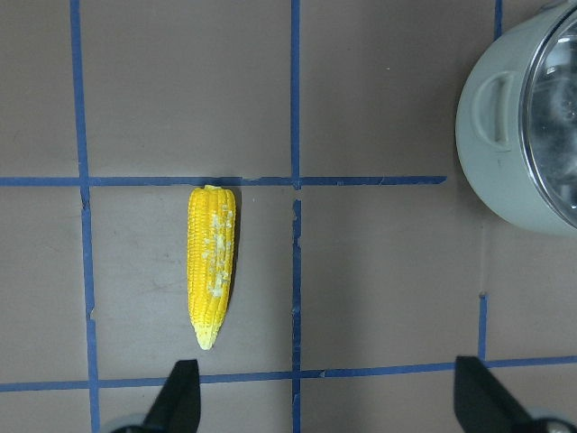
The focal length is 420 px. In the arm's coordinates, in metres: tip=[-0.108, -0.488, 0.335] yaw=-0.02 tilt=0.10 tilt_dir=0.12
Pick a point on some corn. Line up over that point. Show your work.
Corn: at (211, 205)
Where the gripper would land: (274, 239)
Offset right in the picture ≈ -0.069 m
Offset up in the picture ≈ 0.045 m
Picture right, in the arm's axes = (cos(yaw), sin(yaw)) = (cos(-0.02), sin(-0.02)) = (1.000, -0.020)
Picture up, in the arm's axes = (-sin(yaw), cos(yaw)) = (0.020, 1.000)
Move = offset right × picture right + offset up × picture up = -0.069 × (1.000, -0.020) + 0.045 × (0.020, 1.000) = (-0.068, 0.046) m
Target = tip + move = (-0.108, -0.488) + (-0.068, 0.046) = (-0.176, -0.442) m
Length of the move = √((-0.068)² + 0.046²) = 0.082 m
Lined up before moving (within 0.02 m)? 0.082 ≥ 0.02, so no
